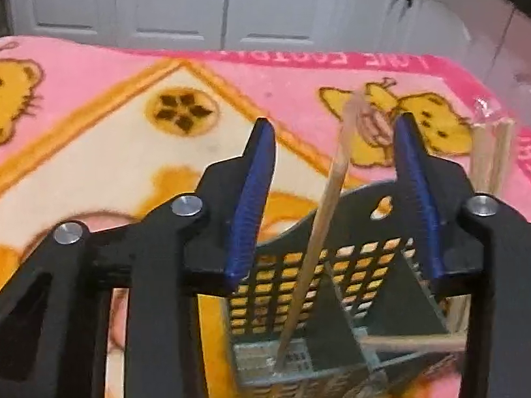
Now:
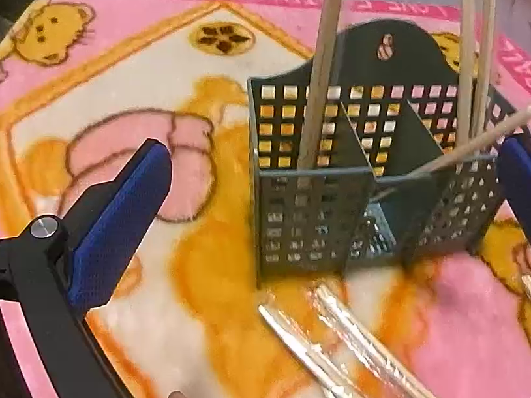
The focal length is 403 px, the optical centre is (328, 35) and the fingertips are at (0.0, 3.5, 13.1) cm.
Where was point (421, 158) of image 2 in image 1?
[415, 316]
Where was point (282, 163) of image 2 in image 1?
[258, 326]
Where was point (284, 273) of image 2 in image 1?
out of view
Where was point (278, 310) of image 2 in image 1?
out of view
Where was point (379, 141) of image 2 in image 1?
[367, 285]
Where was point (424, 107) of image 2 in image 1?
[420, 260]
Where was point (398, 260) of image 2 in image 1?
[387, 392]
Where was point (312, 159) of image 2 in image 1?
[291, 325]
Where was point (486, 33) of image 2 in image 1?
[502, 160]
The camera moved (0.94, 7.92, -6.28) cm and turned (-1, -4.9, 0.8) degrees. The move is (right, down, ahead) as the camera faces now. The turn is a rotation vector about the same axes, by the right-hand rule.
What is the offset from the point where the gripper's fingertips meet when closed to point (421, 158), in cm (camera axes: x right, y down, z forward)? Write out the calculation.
Same point in image 1: (415, 316)
Lens distortion: too large to triangulate
Depth ≈ 24.7 cm
Right of the camera ≈ 6.0 cm
Down from the camera ≈ 8.0 cm
From the fingertips = (right, down, depth) - fingertips = (6.0, 8.0, 24.7) - (0.0, 3.5, 13.1) = (6.0, 4.5, 11.6) cm
Is that point where the fingertips would close? no
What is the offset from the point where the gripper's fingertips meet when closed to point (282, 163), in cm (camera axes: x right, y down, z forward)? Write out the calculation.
Same point in image 1: (258, 326)
Lens distortion: too large to triangulate
Depth ≈ 27.6 cm
Right of the camera ≈ -3.2 cm
Down from the camera ≈ 9.2 cm
From the fingertips = (right, down, depth) - fingertips = (-3.2, 9.2, 27.6) - (0.0, 3.5, 13.1) = (-3.2, 5.7, 14.5) cm
Is that point where the fingertips would close? no
